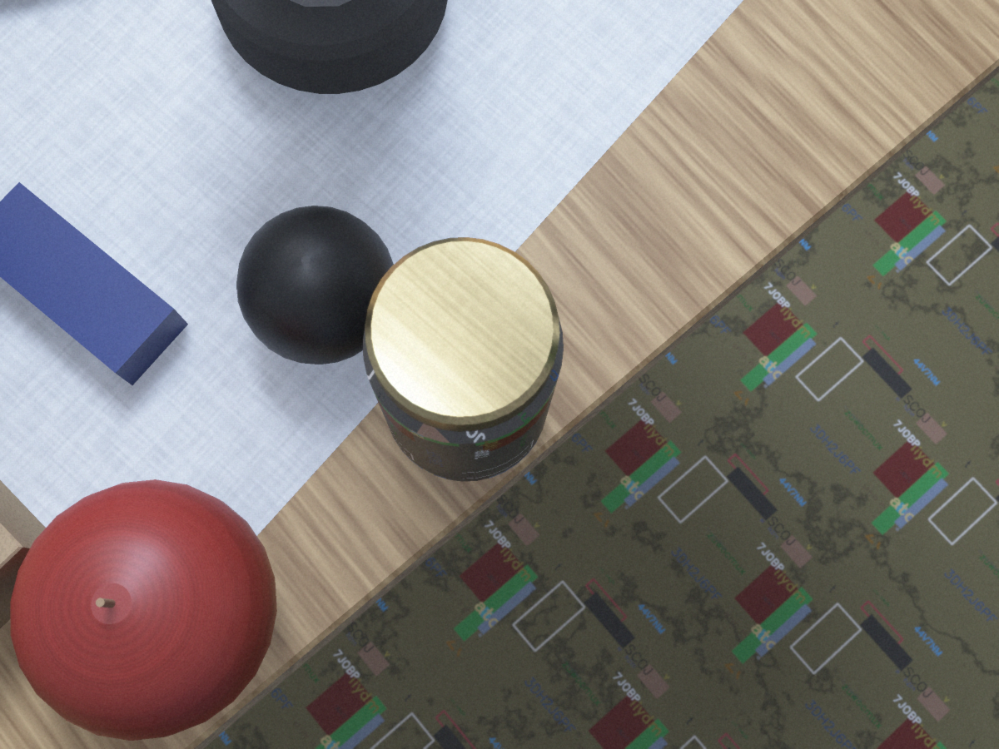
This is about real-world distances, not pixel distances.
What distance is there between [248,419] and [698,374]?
94.3cm

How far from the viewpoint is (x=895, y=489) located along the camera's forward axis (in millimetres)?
1289

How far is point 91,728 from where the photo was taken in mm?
352

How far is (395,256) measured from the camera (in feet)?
1.458

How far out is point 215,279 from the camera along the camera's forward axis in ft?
1.448

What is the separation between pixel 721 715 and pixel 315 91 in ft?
3.162

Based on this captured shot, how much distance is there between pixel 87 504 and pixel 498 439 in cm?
13.1

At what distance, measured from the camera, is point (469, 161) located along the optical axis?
0.454 meters

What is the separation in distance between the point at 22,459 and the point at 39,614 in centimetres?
9.9

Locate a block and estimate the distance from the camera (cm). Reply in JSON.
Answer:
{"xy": [82, 287], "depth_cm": 41.8}

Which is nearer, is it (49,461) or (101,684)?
(101,684)

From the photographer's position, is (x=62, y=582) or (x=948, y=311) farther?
(x=948, y=311)

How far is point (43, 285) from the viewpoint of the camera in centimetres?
41.8

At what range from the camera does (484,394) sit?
32.2cm

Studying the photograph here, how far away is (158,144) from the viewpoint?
453mm

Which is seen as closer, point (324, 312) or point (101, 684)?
point (101, 684)

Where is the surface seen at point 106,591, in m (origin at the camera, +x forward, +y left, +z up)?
(0.339, 0.116, -0.064)

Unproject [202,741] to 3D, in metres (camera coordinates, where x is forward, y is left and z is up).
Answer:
(0.407, 0.105, -0.130)
